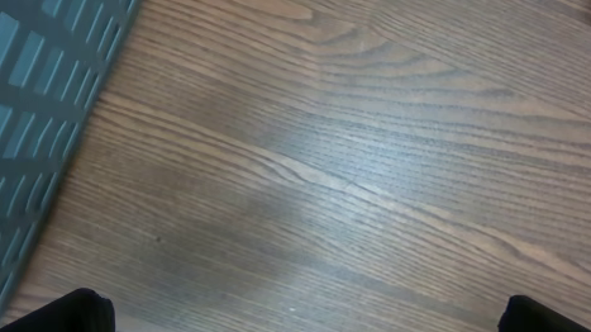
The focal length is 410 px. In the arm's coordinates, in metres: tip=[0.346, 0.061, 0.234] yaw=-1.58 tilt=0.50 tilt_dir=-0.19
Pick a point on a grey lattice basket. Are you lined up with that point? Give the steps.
Grey lattice basket: at (18, 6)
Where the gripper would land: (271, 220)
Gap right in the picture ≈ -0.110 m
Gap up in the picture ≈ 0.102 m
Picture right, in the arm's axes = (cos(yaw), sin(yaw)) = (cos(-1.58), sin(-1.58)) = (-0.009, -1.000)
Picture up, in the arm's axes = (-sin(yaw), cos(yaw)) = (1.000, -0.009)
Move = gap right × picture right + gap up × picture up = -0.110 × (-0.009, -1.000) + 0.102 × (1.000, -0.009) = (0.103, 0.109) m
Goal = tip + move = (0.346, 0.061) + (0.103, 0.109) = (0.449, 0.170) m
Distance to move = √(0.103² + 0.109²) = 0.150 m
Lined up (within 0.02 m)? 0.150 ≥ 0.02, so no
